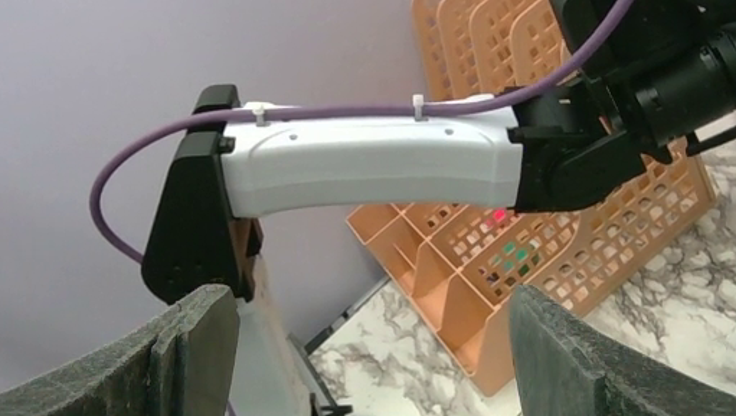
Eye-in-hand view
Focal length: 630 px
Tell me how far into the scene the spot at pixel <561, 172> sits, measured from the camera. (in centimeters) 36.7
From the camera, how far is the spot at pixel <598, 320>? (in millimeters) 627
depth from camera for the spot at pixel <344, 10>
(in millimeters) 783
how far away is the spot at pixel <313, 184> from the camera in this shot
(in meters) 0.382
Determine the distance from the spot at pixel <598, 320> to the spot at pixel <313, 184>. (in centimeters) 38.5
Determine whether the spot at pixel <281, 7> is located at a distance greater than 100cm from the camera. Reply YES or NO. NO
